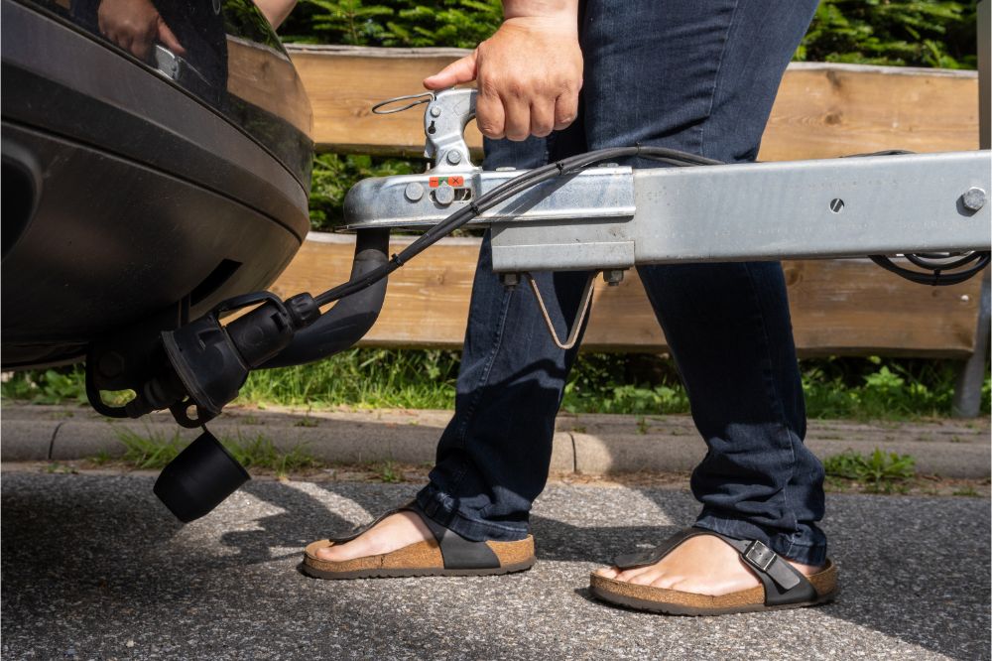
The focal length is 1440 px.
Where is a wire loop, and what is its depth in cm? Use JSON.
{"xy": [402, 98], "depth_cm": 147.5}
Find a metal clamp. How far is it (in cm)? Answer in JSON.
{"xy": [441, 125], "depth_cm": 137.3}
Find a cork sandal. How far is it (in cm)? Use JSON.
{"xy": [750, 599], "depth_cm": 157.6}
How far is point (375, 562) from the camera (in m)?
1.65
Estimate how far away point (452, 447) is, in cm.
171.3
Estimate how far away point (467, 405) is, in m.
1.71
